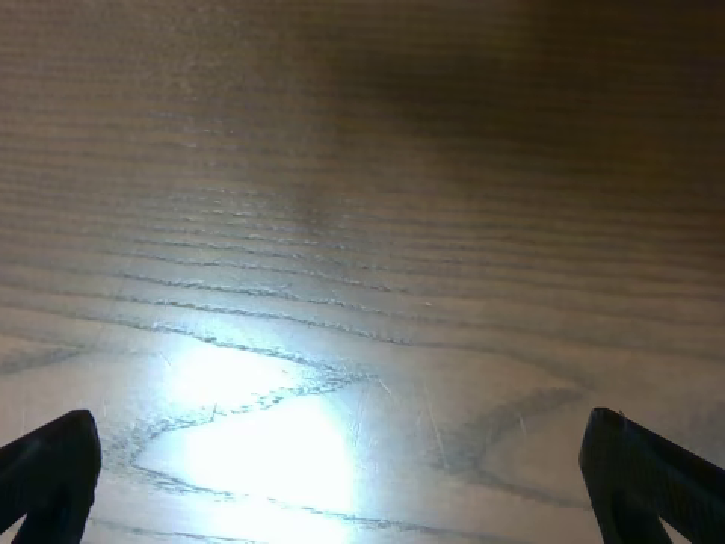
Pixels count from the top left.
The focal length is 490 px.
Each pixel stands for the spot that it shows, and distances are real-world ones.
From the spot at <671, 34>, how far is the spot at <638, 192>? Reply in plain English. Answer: The spot at <671, 34> and the spot at <638, 192> sit about 55 mm from each other.
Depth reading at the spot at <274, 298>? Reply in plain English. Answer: The camera sees the spot at <274, 298> at a depth of 186 mm.
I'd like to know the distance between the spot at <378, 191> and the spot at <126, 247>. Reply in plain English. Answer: The segment joining the spot at <378, 191> and the spot at <126, 247> has a length of 98 mm.
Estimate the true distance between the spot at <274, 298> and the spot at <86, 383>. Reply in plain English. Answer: The distance of the spot at <274, 298> from the spot at <86, 383> is about 84 mm.
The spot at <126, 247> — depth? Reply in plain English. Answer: Looking through the camera, the spot at <126, 247> is about 182 mm away.
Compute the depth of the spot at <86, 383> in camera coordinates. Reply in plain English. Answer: The camera is separated from the spot at <86, 383> by 190 mm.
